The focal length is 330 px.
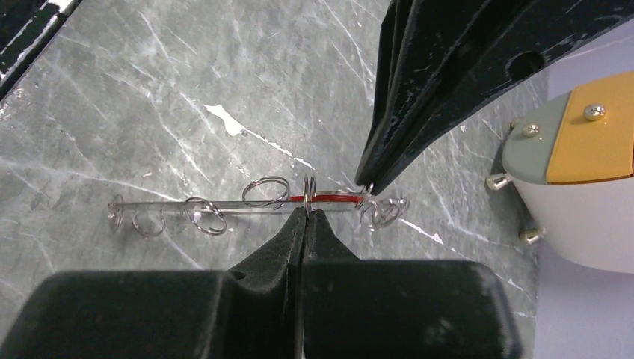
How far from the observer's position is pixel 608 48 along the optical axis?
667 mm

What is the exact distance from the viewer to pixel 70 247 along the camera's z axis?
202mm

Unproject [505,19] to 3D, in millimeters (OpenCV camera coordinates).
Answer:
(47, -41, 83)

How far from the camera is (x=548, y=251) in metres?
0.574

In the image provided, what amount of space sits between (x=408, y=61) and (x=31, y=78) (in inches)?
9.27

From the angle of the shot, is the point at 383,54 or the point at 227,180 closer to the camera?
the point at 383,54

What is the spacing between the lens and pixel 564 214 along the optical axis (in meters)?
0.422

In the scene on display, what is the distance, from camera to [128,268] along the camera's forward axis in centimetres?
21.8

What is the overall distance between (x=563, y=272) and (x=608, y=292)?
6.4 cm

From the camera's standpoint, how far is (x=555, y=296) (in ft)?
1.753

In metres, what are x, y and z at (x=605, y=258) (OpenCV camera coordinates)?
(0.379, 0.108, 0.429)

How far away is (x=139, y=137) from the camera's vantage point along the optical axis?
0.233 metres

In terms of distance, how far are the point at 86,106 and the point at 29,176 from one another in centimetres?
5.5

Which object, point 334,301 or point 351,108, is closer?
point 334,301

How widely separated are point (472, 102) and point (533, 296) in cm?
58.1

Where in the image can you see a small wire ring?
[309, 188]

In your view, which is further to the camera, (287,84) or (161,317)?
(287,84)

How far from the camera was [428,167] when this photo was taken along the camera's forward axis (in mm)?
423
